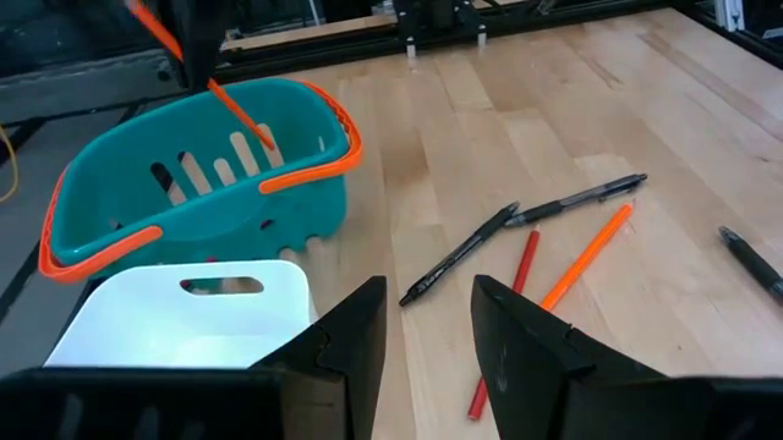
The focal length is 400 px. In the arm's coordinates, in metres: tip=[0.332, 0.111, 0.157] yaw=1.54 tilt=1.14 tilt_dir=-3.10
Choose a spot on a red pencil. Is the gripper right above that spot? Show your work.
Red pencil: at (526, 269)
Spot straight below the gripper: below the image
Offset right in the image ~ 0.067 m
Offset up in the image ~ 0.130 m
Image right, in the arm's axes = (cos(yaw), sin(yaw)) = (cos(1.54), sin(1.54)) = (0.031, 1.000)
Image up, in the arm's axes = (-sin(yaw), cos(yaw)) = (-1.000, 0.031)
Move = offset right * image right + offset up * image up = 0.067 * (0.031, 1.000) + 0.130 * (-1.000, 0.031) = (-0.128, 0.071) m
New position = tip + move = (0.332, 0.111) + (-0.128, 0.071) = (0.204, 0.182) m
Distance to move = sqrt((-0.128)**2 + 0.071**2) = 0.146 m
Lined up (within 0.02 m)? 0.146 >= 0.02, so no
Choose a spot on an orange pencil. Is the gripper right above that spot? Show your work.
Orange pencil: at (604, 236)
Spot straight below the gripper: below the image
Offset right in the image ~ 0.136 m
Offset up in the image ~ 0.157 m
Image right, in the arm's axes = (cos(yaw), sin(yaw)) = (cos(1.54), sin(1.54)) = (0.031, 1.000)
Image up, in the arm's axes = (-sin(yaw), cos(yaw)) = (-1.000, 0.031)
Move = offset right * image right + offset up * image up = 0.136 * (0.031, 1.000) + 0.157 * (-1.000, 0.031) = (-0.153, 0.141) m
New position = tip + move = (0.332, 0.111) + (-0.153, 0.141) = (0.179, 0.252) m
Distance to move = sqrt((-0.153)**2 + 0.141**2) = 0.208 m
Lined up (within 0.02 m)? 0.208 >= 0.02, so no
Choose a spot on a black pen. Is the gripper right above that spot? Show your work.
Black pen: at (491, 226)
Spot straight below the gripper: below the image
Offset right in the image ~ 0.047 m
Offset up in the image ~ 0.175 m
Image right, in the arm's axes = (cos(yaw), sin(yaw)) = (cos(1.54), sin(1.54)) = (0.031, 1.000)
Image up, in the arm's axes = (-sin(yaw), cos(yaw)) = (-1.000, 0.031)
Move = offset right * image right + offset up * image up = 0.047 * (0.031, 1.000) + 0.175 * (-1.000, 0.031) = (-0.174, 0.052) m
New position = tip + move = (0.332, 0.111) + (-0.174, 0.052) = (0.158, 0.163) m
Distance to move = sqrt((-0.174)**2 + 0.052**2) = 0.182 m
Lined up (within 0.02 m)? 0.182 >= 0.02, so no
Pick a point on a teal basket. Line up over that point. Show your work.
Teal basket: at (189, 133)
Spot straight below the gripper: below the image
Offset right in the image ~ -0.221 m
Offset up in the image ~ 0.259 m
Image right, in the arm's axes = (cos(yaw), sin(yaw)) = (cos(1.54), sin(1.54)) = (0.031, 1.000)
Image up, in the arm's axes = (-sin(yaw), cos(yaw)) = (-1.000, 0.031)
Move = offset right * image right + offset up * image up = -0.221 * (0.031, 1.000) + 0.259 * (-1.000, 0.031) = (-0.266, -0.213) m
New position = tip + move = (0.332, 0.111) + (-0.266, -0.213) = (0.066, -0.102) m
Distance to move = sqrt((-0.266)**2 + (-0.213)**2) = 0.341 m
Lined up before moving (within 0.02 m)? 0.341 >= 0.02, so no
